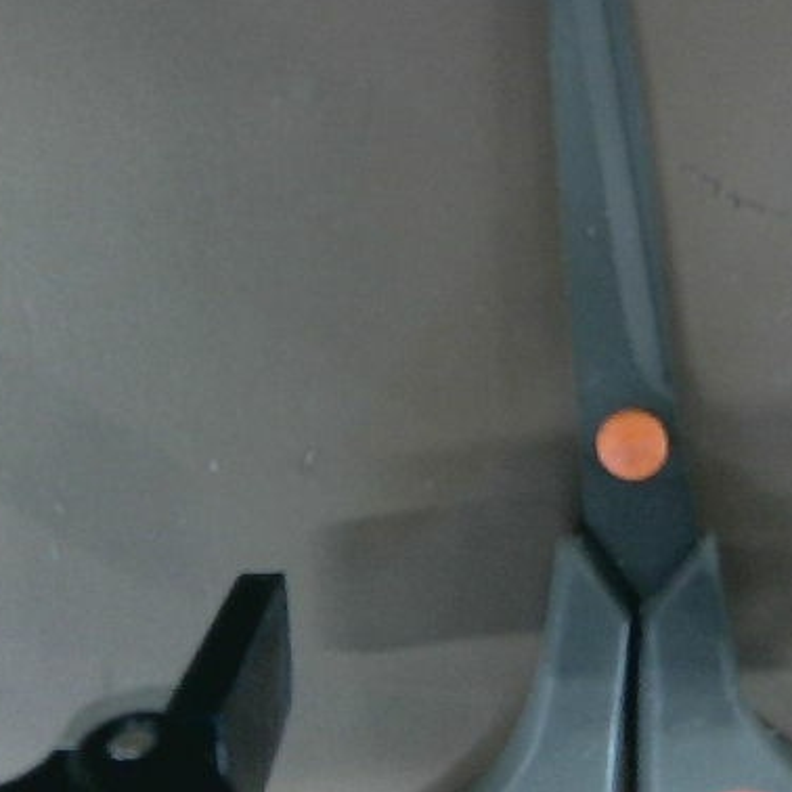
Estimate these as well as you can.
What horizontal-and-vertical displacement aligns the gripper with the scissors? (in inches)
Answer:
0.4in to the right and 0.1in down
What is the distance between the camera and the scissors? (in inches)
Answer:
Approximately 5.7in
